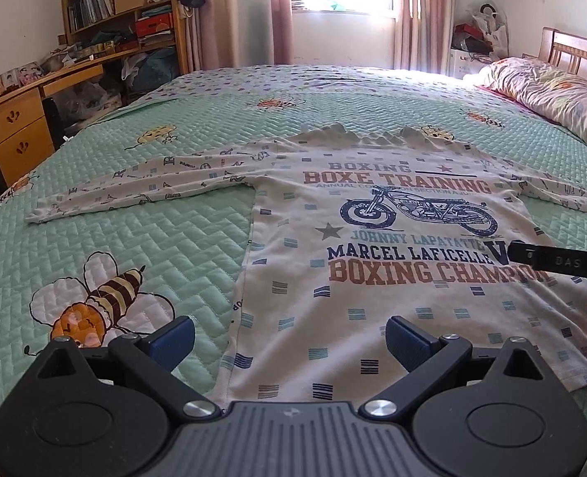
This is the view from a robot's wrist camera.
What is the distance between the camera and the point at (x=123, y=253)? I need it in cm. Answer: Approx. 28.9 centimeters
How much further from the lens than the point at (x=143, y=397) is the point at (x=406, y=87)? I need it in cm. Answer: Approx. 96.6 centimeters
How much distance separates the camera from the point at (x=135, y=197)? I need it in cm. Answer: Approx. 36.5 centimeters
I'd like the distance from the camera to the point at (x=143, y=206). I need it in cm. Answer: Approx. 36.4 centimeters
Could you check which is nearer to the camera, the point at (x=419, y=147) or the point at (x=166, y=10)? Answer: The point at (x=419, y=147)
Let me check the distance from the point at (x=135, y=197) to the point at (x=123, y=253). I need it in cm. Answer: Approx. 10.7 centimeters
